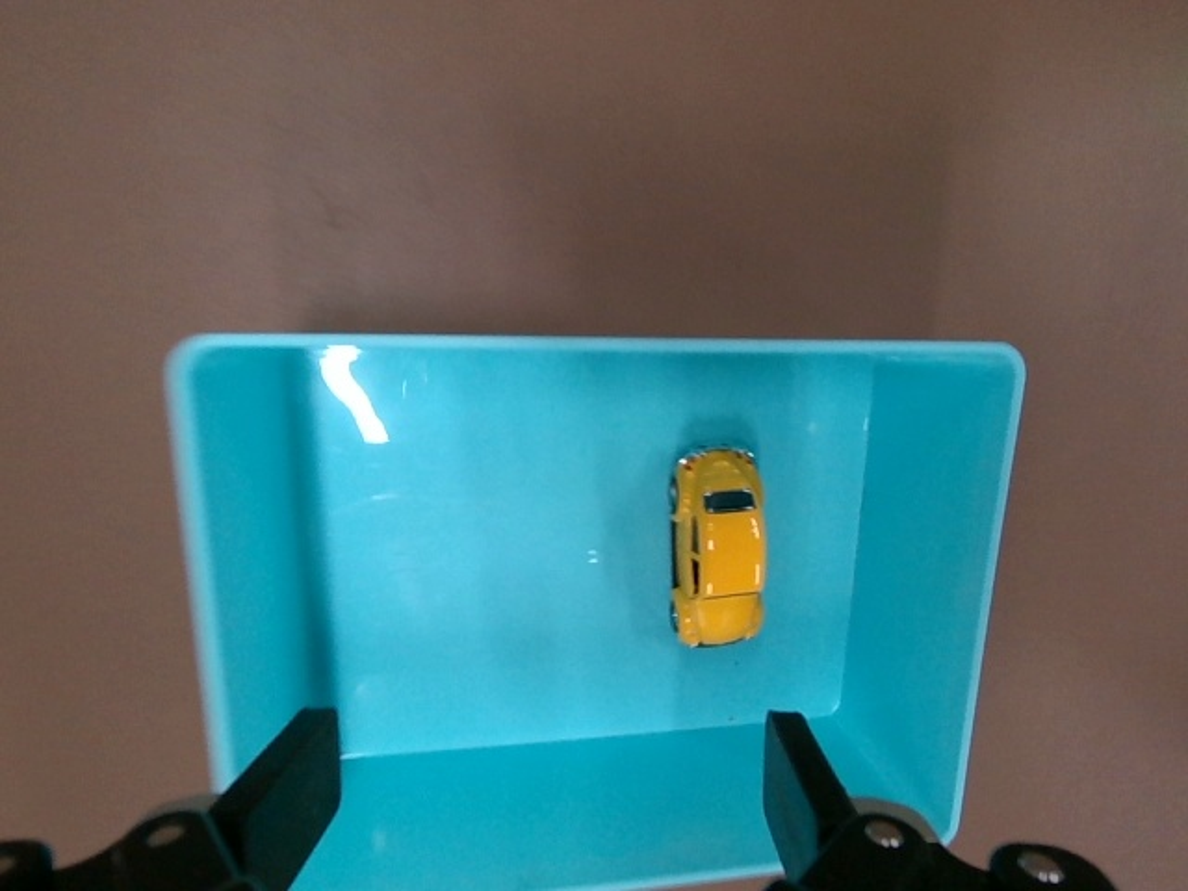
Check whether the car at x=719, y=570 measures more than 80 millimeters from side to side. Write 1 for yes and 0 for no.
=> 0
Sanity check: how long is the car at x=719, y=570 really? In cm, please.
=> 9.5 centimeters
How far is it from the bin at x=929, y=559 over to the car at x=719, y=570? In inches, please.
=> 4.0 inches
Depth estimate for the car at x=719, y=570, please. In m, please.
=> 0.337 meters
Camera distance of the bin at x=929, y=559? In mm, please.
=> 341 millimeters
